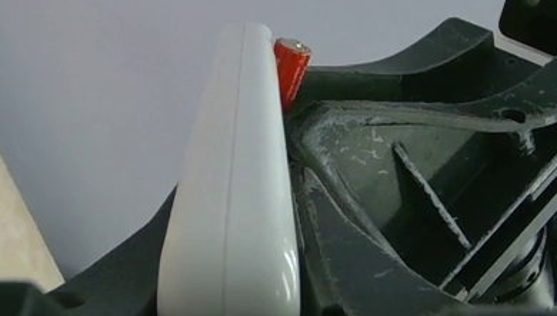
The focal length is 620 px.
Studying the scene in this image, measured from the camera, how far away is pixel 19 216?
756 mm

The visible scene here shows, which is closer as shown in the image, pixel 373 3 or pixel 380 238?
pixel 380 238

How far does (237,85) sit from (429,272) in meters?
0.106

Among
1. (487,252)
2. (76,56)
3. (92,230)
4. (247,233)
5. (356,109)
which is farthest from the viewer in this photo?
(92,230)

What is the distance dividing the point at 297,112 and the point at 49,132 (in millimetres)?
710

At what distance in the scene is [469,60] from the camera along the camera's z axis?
0.239m

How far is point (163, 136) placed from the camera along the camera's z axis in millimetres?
836

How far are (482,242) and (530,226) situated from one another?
0.083ft

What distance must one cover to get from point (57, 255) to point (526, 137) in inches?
30.87

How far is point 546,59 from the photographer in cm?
26.3

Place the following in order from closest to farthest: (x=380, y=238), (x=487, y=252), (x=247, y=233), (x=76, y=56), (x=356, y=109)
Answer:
(x=247, y=233), (x=356, y=109), (x=380, y=238), (x=487, y=252), (x=76, y=56)

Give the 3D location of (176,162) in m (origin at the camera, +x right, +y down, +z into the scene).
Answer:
(-0.141, 0.005, 0.847)

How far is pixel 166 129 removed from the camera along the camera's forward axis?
32.81 inches

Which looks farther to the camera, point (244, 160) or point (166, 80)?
point (166, 80)

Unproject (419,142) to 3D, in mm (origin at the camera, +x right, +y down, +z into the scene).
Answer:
(41, -5, 184)

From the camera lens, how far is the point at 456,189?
0.208 metres

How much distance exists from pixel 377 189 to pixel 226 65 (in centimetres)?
6.4

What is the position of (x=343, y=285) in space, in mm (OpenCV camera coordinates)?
(8, 16, 83)

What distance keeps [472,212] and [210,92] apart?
11.4cm

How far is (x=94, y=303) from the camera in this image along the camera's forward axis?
0.076m

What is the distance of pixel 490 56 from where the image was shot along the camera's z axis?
0.247 metres

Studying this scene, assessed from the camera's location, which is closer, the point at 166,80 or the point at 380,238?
the point at 380,238

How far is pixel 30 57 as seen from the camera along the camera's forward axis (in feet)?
2.594
